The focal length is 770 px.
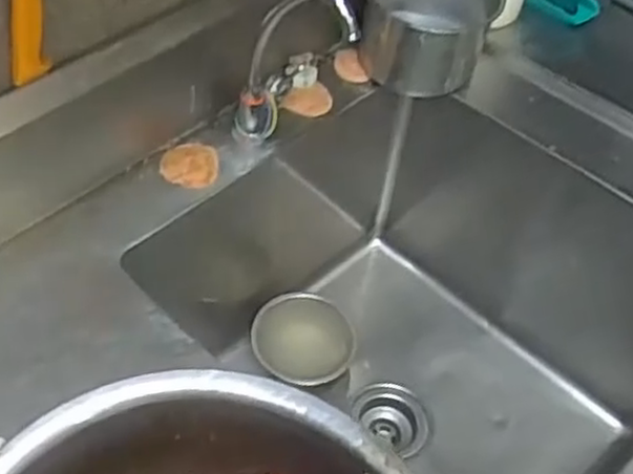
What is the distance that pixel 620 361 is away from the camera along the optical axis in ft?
3.748

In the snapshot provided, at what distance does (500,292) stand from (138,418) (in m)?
0.825

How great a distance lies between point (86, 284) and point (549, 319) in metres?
0.735

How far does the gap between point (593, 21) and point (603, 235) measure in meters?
0.326

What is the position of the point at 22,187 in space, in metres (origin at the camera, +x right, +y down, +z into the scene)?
(-0.332, -0.056, 0.831)

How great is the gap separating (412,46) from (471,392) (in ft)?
1.786

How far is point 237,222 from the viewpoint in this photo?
1.146 m

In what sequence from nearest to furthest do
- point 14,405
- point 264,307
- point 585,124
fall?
point 14,405, point 585,124, point 264,307

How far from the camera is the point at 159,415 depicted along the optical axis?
1.962 feet

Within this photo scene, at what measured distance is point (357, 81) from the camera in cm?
107.5

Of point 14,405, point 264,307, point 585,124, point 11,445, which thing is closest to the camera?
point 11,445

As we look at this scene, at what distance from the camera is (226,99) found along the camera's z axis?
98.1 cm

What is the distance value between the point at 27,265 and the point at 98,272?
82 millimetres

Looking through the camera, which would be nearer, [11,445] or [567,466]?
[11,445]

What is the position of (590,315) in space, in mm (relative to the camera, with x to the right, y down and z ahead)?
(389, 115, 1161)

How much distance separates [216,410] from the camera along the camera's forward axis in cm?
60.1

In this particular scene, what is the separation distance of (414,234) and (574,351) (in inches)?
12.79

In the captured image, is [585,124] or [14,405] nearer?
[14,405]

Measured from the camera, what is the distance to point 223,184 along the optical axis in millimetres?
940

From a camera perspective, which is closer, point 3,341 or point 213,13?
point 3,341

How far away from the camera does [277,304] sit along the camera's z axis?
116.1cm

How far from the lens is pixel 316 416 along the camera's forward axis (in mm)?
592

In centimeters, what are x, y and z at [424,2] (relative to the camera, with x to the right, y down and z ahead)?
(14.0, -31.4, 106.7)
